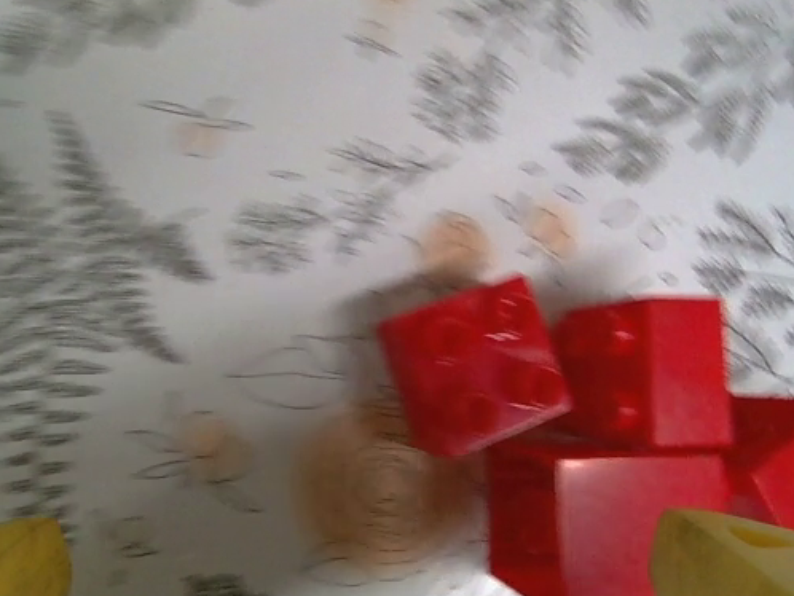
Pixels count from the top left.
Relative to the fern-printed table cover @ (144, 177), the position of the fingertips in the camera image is lower.
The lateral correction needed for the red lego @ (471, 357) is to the right.
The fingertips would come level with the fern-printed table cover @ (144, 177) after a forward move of 6.9 cm.
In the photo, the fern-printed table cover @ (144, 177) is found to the left of the gripper.
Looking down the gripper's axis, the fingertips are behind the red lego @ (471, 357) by 4.3 cm.
